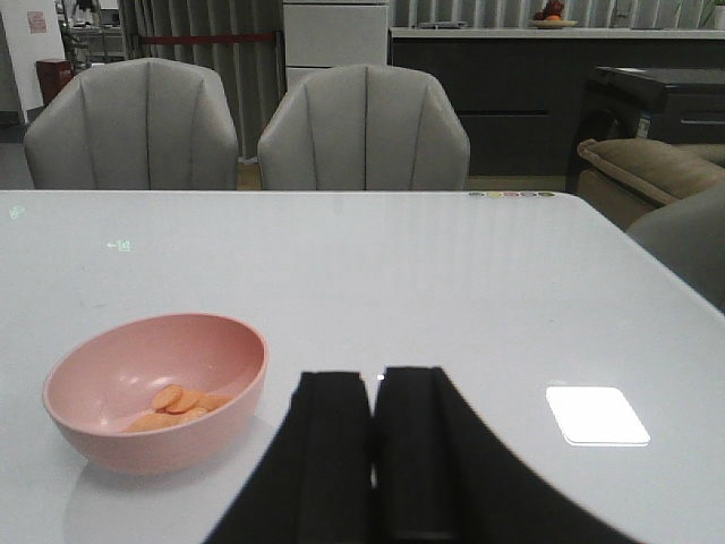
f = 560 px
Tell me whether the jaws would still fall short of the bowl near (102,388) once pushed 10 cm along their axis.
Yep.
How much left-right adjustment before the fingers are lined up with the bowl near (102,388) in centimeters? Just the number. Use signs: + is right.
-18.0
